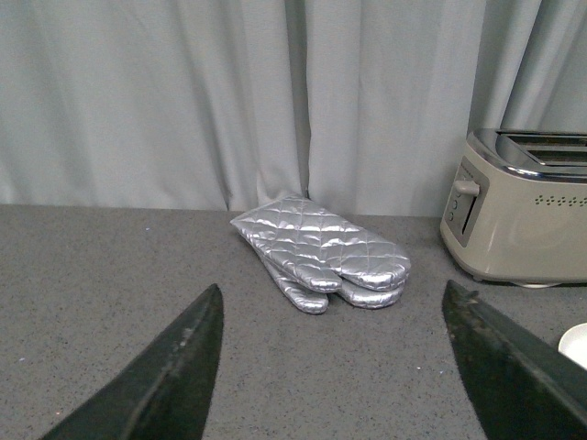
Q1. Distance between pixel column 364, row 137 and pixel column 244, row 241 please
1: 6.7 inches
2: 10.6 inches
3: 4.3 inches
A1. 2

Q2. Tell me how far into the scene pixel column 418, row 246 sits, measured from the camera.
1: 24.3 inches
2: 43.4 inches
3: 13.7 inches
A2. 1

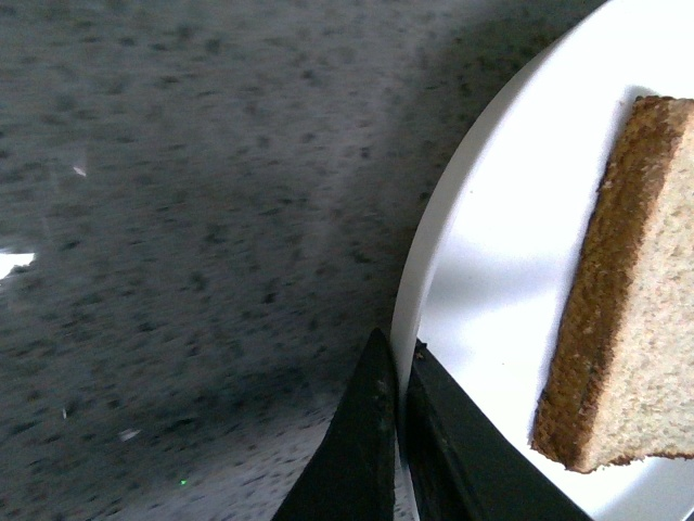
Q3. Distance between pixel column 630, row 305 and pixel column 238, row 205 please
1: 2.6 inches
2: 3.9 inches
3: 1.7 inches
4: 1.2 inches
A3. 2

Q4. Tell me how far into the scene pixel column 64, row 207 sits, measured from the camera.
1: 2.9 inches
2: 4.5 inches
A4. 1

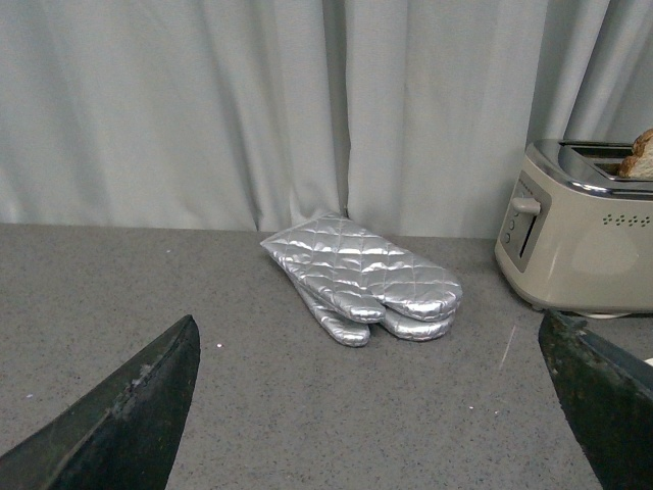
Q5. Distance between pixel column 362, row 329 and pixel column 164, row 335 please
1: 25.8 inches
2: 15.9 inches
A5. 2

Q6. Tell me how far into the scene pixel column 320, row 455 sits, measured from the camera.
1: 1.4 inches
2: 14.3 inches
3: 3.1 inches
4: 6.7 inches
A6. 2

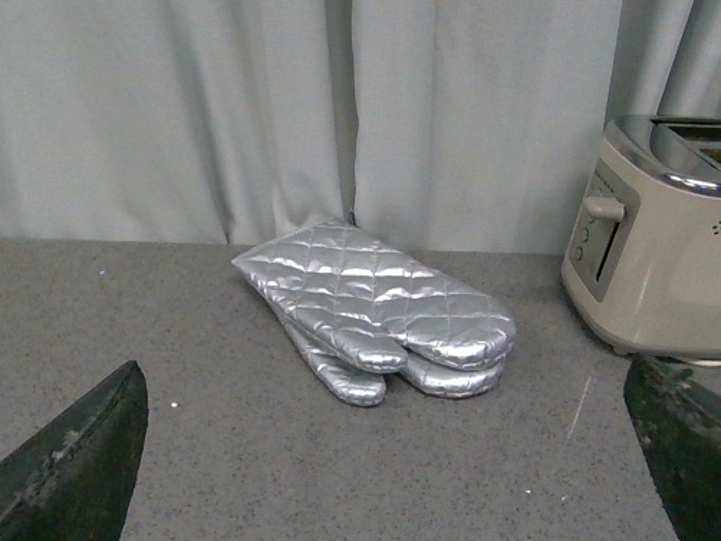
Q7. Distance between pixel column 529, row 102 and pixel column 618, row 304 please
1: 6.0 inches
2: 8.9 inches
3: 13.3 inches
4: 4.0 inches
A7. 2

Q8. Tell me how far into the scene pixel column 529, row 102 sits, measured from the camera.
1: 23.8 inches
2: 47.4 inches
3: 11.9 inches
A8. 1

